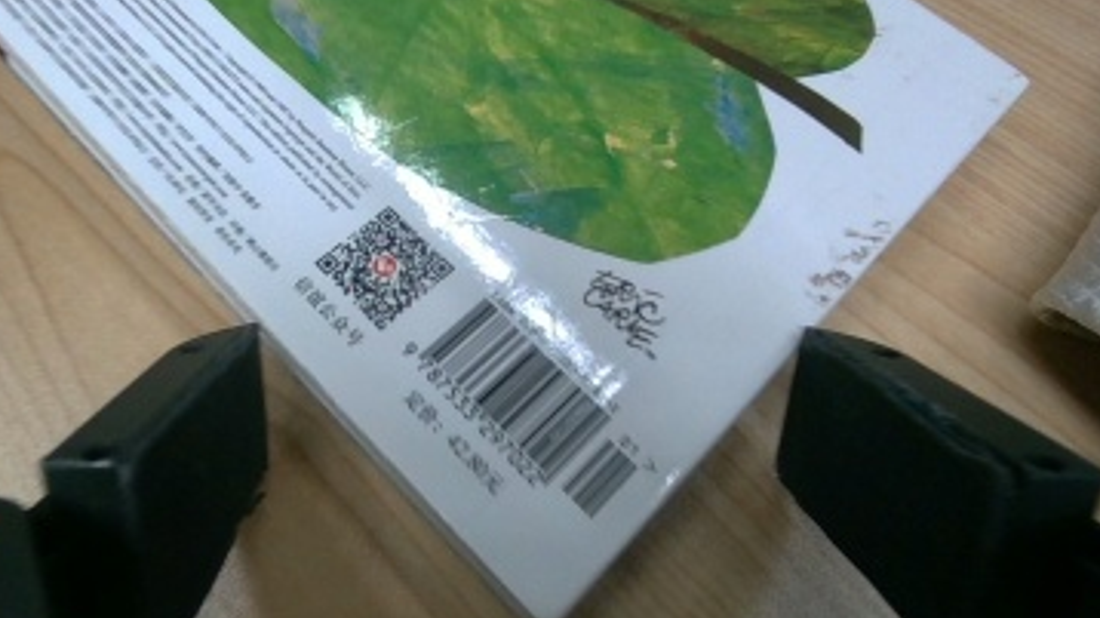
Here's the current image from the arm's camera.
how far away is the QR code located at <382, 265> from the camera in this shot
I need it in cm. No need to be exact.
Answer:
I'd say 10 centimetres.
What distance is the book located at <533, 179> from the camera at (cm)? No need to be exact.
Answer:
Depth: 11 centimetres.
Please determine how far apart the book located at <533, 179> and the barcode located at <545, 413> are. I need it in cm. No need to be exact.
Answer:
Estimated: 4 centimetres.
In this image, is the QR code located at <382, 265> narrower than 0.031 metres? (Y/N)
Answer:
Y
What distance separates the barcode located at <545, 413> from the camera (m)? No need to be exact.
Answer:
The depth is 0.09 metres.
